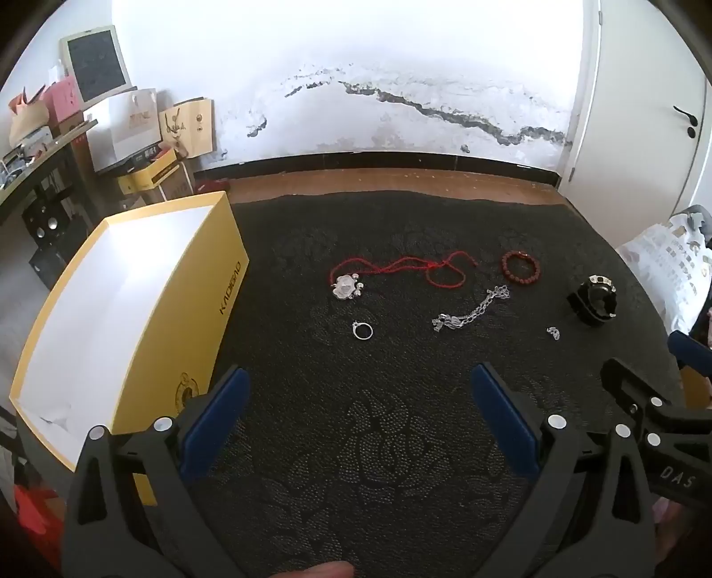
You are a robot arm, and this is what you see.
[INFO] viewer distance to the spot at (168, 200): 1100 mm
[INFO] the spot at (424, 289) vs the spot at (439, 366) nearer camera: The spot at (439, 366)
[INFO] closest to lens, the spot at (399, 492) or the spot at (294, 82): The spot at (399, 492)
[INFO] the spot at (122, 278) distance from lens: 316 mm
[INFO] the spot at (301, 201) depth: 438 mm
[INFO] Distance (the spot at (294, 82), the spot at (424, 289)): 1413 mm
